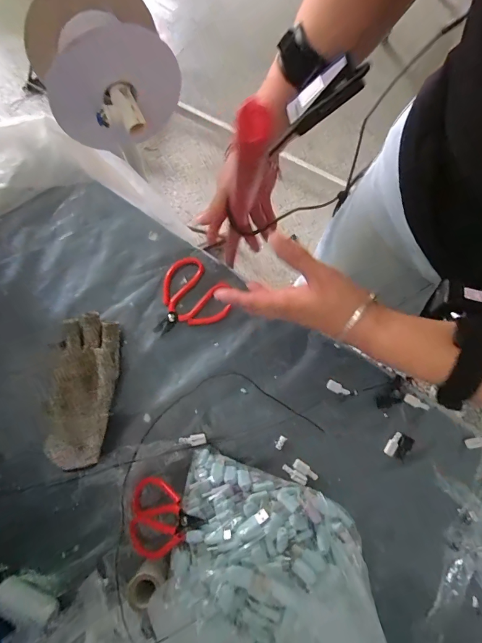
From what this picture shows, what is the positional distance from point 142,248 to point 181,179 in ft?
3.416

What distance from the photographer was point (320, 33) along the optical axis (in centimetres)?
32.4

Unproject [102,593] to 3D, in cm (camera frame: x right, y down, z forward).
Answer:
(-15.1, 29.6, 37.4)

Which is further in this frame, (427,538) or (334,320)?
(427,538)

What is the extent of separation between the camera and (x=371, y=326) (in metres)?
0.285

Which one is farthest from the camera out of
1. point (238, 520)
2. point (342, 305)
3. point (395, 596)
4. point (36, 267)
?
point (36, 267)

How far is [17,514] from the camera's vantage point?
40.6cm

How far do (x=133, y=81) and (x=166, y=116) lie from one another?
0.077m

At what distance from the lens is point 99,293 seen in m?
0.476

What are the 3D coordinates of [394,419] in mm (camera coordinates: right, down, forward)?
(206, 131, 462)

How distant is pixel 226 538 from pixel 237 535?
0.012m

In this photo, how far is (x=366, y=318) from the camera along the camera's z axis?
28.6 centimetres

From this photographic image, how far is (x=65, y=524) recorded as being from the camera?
0.411 m

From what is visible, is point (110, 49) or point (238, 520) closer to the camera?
point (238, 520)

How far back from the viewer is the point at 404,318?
11.29 inches

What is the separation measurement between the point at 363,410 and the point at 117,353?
1.103 ft

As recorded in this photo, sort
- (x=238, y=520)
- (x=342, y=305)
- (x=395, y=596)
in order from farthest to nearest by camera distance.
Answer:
1. (x=395, y=596)
2. (x=238, y=520)
3. (x=342, y=305)

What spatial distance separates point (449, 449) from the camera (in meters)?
0.451

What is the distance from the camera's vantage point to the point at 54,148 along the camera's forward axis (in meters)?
0.518

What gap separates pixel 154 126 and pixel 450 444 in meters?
0.638

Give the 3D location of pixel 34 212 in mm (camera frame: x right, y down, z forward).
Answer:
(-300, -158, 499)

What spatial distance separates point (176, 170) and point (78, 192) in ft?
3.276
